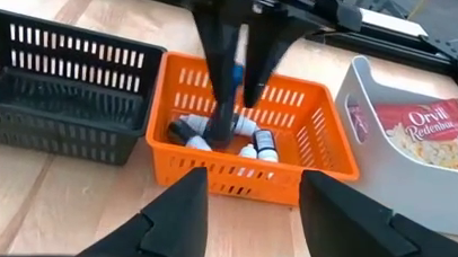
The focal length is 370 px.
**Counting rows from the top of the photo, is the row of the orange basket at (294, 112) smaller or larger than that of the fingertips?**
The row number is smaller for the orange basket at (294, 112).

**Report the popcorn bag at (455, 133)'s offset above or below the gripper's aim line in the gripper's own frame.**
The gripper should go 2.8in down.

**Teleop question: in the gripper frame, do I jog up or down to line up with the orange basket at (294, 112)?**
Move the gripper down.

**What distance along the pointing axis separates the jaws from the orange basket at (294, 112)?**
About 9.2in, forward only.

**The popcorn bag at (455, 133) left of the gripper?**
No

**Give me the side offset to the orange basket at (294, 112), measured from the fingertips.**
I'd say 2.5in to the right.

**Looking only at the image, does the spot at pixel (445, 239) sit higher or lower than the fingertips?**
In the image, the spot at pixel (445, 239) appears lower than the fingertips.

